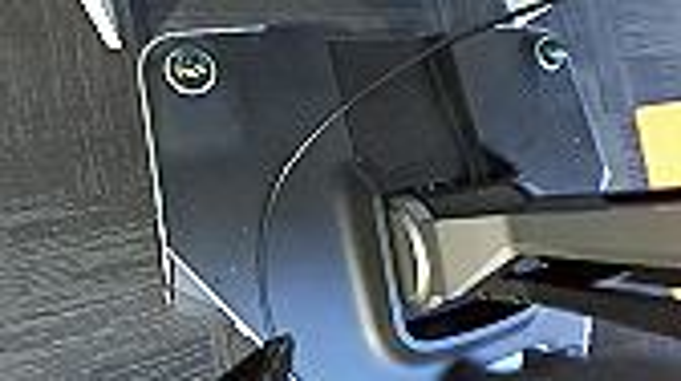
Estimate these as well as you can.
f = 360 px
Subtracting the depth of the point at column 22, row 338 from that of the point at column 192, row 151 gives -17.7 centimetres.
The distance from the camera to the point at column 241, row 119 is 41.8 centimetres.
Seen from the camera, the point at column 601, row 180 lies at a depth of 57.5 centimetres.
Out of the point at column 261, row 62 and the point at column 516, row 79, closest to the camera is the point at column 261, row 62.
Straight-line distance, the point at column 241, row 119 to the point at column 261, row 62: 8.0 centimetres.
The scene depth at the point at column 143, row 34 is 65.0 centimetres.
